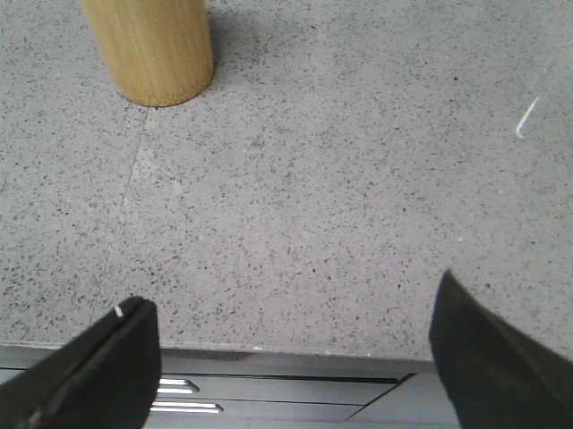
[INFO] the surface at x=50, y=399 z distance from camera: 7.0 cm
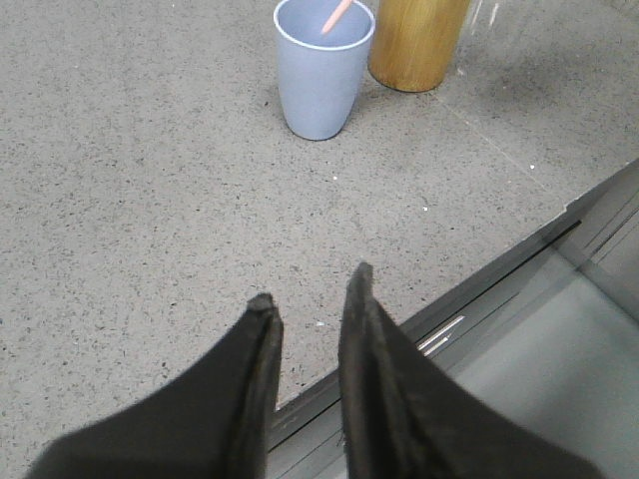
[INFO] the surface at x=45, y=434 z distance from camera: 28.7 cm
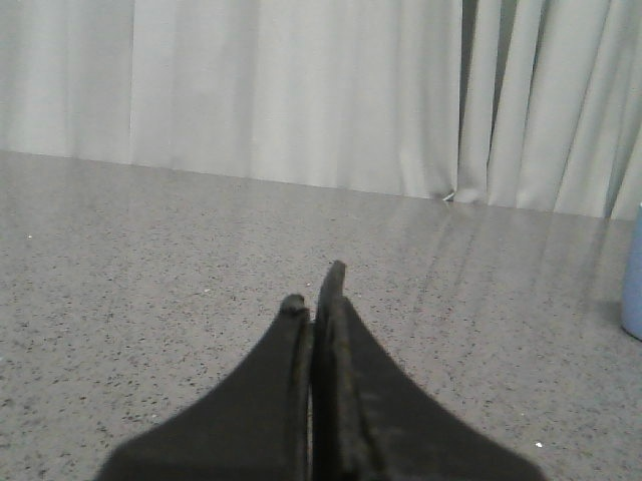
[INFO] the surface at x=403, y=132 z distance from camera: 78.3 cm
